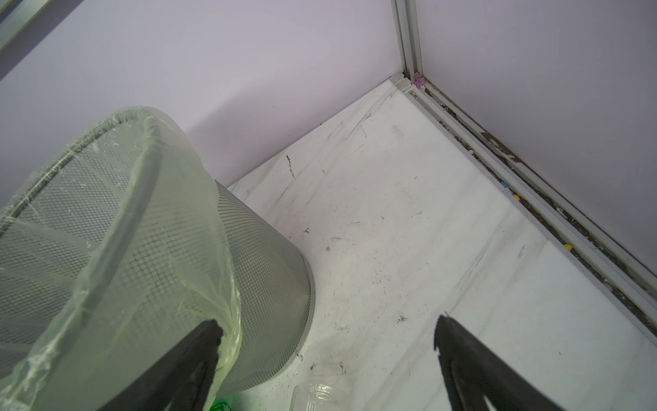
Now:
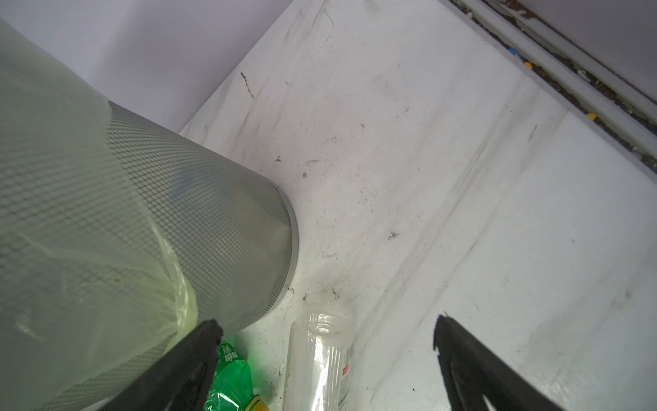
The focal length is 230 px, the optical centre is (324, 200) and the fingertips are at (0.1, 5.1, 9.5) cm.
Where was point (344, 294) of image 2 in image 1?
[351, 370]
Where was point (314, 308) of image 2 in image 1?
[320, 380]
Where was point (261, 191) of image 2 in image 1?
[292, 257]
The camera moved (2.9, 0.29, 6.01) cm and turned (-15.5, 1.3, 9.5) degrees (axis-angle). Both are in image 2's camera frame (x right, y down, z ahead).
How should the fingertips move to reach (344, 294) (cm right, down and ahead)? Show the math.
Same point in image 1: (351, 370)
Lens distortion: small, but non-square pixels can throw off triangulation
Depth: about 27.9 cm
Right of the camera: about 2.5 cm
Down from the camera: about 10.6 cm
From the fingertips = (right, down, depth) - fingertips = (2.5, 10.6, 27.9) - (0.1, 5.1, 9.5) = (2.4, 5.5, 18.4) cm
Is that point where the fingertips would close? no
